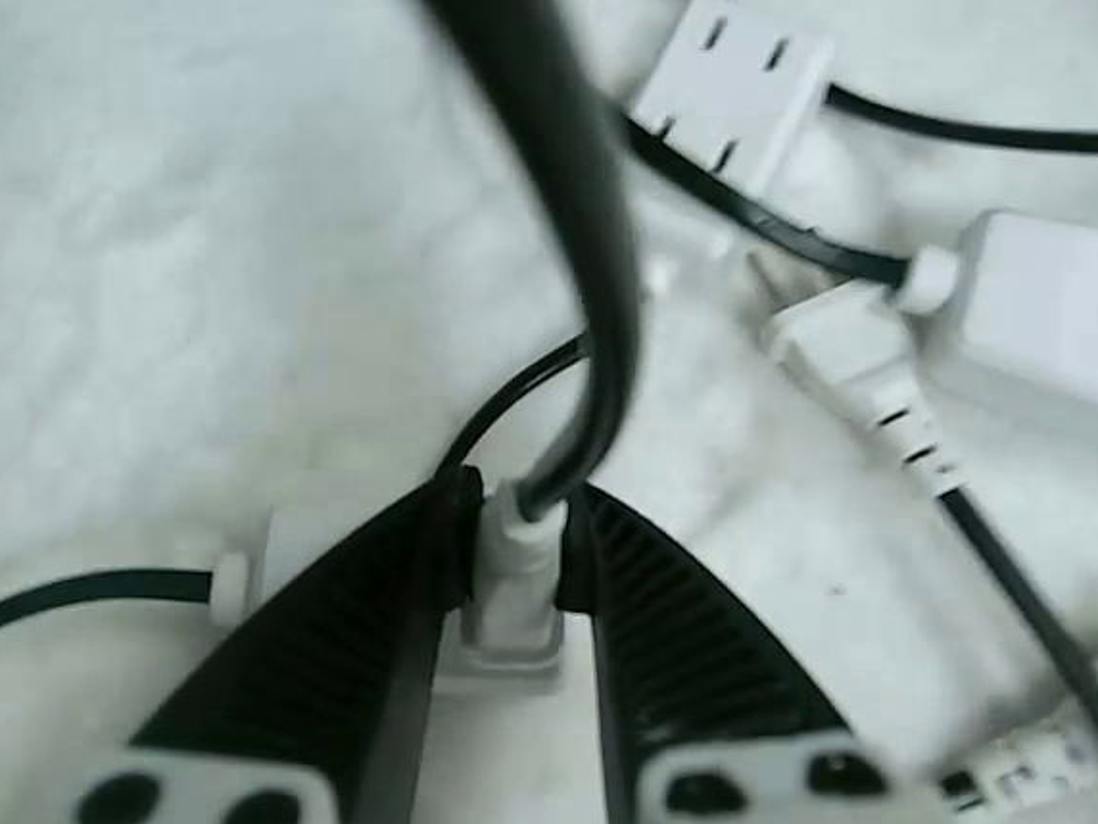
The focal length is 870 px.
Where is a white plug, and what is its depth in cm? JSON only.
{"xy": [738, 83], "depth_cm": 16.1}
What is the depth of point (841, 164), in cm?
17.0
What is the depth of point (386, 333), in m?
0.175
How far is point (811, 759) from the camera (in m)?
0.078
